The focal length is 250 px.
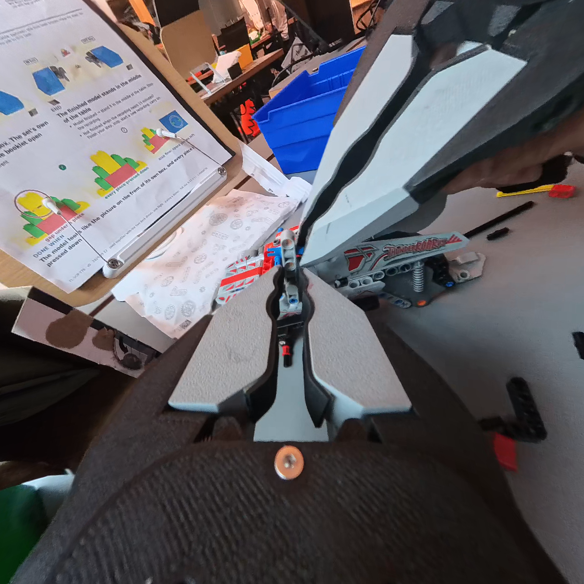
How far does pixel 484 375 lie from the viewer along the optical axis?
0.502 feet

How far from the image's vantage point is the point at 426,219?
0.415 ft

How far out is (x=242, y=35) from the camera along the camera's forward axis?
11.053ft

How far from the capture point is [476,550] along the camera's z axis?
40 millimetres

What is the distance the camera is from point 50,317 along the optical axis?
0.136 m

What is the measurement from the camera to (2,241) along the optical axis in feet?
0.799

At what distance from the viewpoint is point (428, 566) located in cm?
3.8

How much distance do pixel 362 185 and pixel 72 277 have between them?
1.031ft

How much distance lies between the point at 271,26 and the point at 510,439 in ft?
18.381

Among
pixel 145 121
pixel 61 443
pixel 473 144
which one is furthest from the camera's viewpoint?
pixel 145 121

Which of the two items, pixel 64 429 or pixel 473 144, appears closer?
pixel 473 144

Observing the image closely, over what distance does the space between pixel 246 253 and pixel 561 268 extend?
0.292 meters

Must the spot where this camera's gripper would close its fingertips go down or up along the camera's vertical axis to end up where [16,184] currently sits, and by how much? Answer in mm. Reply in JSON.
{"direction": "up", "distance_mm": 96}

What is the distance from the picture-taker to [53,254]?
0.261 metres

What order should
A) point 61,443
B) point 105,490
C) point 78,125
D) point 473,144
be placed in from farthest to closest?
point 78,125 → point 61,443 → point 473,144 → point 105,490

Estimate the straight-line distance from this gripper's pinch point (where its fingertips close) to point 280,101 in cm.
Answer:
42.4

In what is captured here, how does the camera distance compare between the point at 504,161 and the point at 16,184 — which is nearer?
the point at 504,161

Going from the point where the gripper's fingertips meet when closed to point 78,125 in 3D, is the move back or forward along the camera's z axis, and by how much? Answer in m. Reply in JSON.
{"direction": "forward", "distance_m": 0.134}

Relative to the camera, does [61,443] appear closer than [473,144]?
No

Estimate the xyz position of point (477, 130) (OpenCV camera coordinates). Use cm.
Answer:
(5.5, -4.8, 7.3)

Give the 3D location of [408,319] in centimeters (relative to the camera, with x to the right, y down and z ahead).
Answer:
(9.2, 2.1, 19.3)

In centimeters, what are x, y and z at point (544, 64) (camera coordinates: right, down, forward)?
(6.6, -5.9, 6.4)

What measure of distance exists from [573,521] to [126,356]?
9.96 inches

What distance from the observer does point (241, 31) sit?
131.64 inches

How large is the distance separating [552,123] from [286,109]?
14.16 inches

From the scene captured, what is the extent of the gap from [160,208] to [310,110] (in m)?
0.242

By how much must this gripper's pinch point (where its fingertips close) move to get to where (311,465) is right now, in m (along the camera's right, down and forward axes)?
(0.004, 0.050, -0.103)
